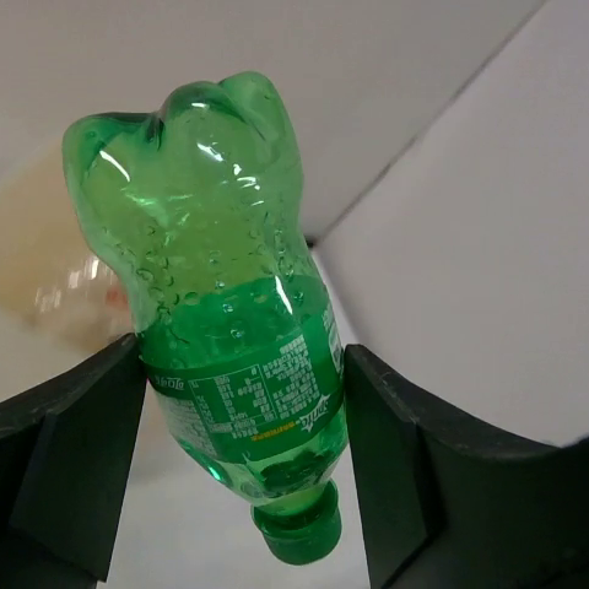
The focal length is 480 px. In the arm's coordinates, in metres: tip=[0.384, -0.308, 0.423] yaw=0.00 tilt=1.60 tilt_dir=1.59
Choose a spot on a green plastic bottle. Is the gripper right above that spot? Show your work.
Green plastic bottle: pixel (223, 296)
Going straight down, the gripper lands at: (244, 352)
Gap right in the image: about -0.021 m
Gap up in the image: about -0.005 m (measured in the arm's xy plane; from this camera angle, the point appears above the landing spot)
Image right, in the arm's axes = (cos(yaw), sin(yaw)) = (cos(0.00), sin(0.00)) = (1.000, 0.000)
Image up, in the arm's axes = (-sin(yaw), cos(yaw)) = (0.000, 1.000)
Move = gap right * image right + gap up * image up = -0.021 * (1.000, 0.000) + (-0.005) * (0.000, 1.000) = (-0.021, -0.005) m
New position = tip + move = (0.384, -0.308) + (-0.021, -0.005) = (0.363, -0.313) m
Distance to move = sqrt((-0.021)^2 + (-0.005)^2) = 0.022 m
Lined up (within 0.02 m)? 0.022 >= 0.02, so no
